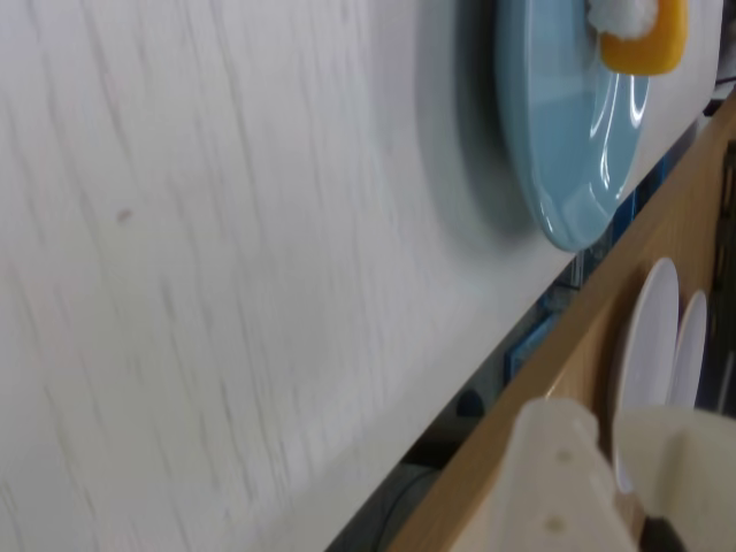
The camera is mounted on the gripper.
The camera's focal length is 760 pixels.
Q1. distance camera the spot at 484,68
A) 14.2 inches B) 25.7 inches
A1. A

